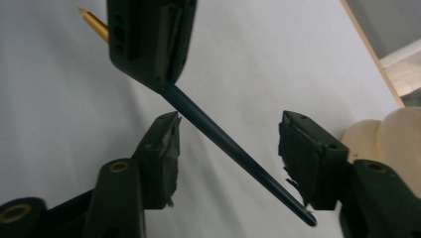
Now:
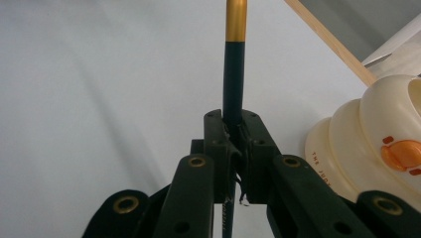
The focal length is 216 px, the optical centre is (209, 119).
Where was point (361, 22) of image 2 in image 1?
[371, 30]
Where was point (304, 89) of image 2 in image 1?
[342, 84]
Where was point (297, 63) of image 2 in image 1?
[337, 55]
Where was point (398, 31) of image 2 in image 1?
[402, 47]
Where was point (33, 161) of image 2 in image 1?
[48, 102]
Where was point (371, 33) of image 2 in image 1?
[377, 43]
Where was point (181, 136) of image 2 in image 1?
[224, 108]
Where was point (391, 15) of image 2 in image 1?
[400, 29]
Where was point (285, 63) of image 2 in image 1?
[327, 52]
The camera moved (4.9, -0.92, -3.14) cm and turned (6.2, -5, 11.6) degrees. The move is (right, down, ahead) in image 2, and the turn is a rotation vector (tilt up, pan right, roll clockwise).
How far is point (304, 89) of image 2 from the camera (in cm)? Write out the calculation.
In image 1: (342, 84)
Lens distortion: small
Without the rotation = (342, 84) rotated by (-6.2, 5, -11.6) degrees = (359, 77)
Shift in x = 359 − 304 = 55 px
Pixels from centre = 359 − 209 = 150 px
Depth = (focal length × move right − pixels from centre × move ahead) ÷ shift = (216 × 4.9 − 150 × (-3.14)) ÷ 55 = (1058.4 − (-471)) ÷ 55 = 1529.4 ÷ 55 = 27.8 cm
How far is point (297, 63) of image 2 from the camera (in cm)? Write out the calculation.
In image 1: (337, 55)
Lens distortion: small
Without the rotation = (337, 55) rotated by (-6.2, 5, -11.6) degrees = (345, 50)
Shift in x = 345 − 297 = 48 px
Pixels from centre = 345 − 209 = 136 px
Depth = (focal length × move right − pixels from centre × move ahead) ÷ shift = (216 × 4.9 − 136 × (-3.14)) ÷ 48 = (1058.4 − (-427.04)) ÷ 48 = 1485.44 ÷ 48 = 30.9 cm
